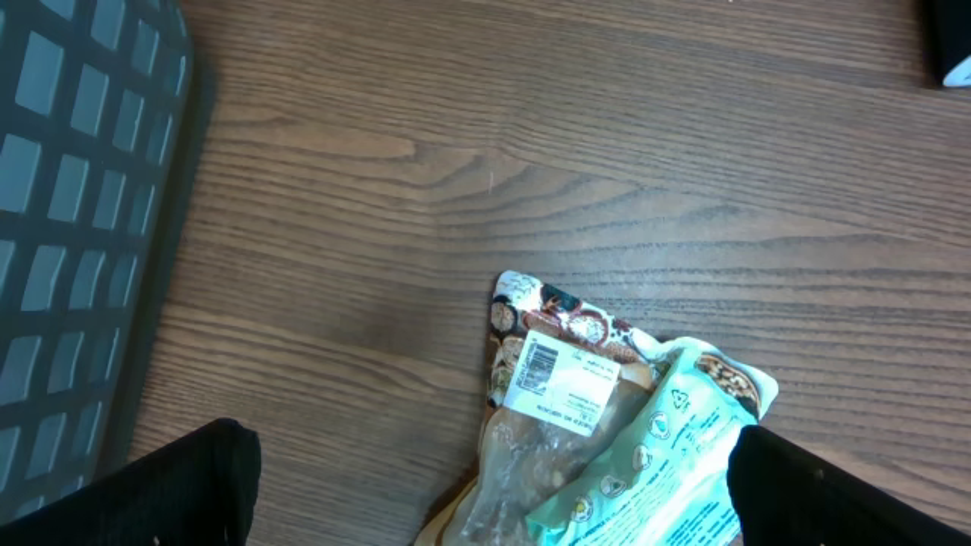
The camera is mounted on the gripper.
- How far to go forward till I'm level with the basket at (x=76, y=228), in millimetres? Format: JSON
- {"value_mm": 114}
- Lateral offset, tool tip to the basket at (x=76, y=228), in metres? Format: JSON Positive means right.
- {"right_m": -0.166}
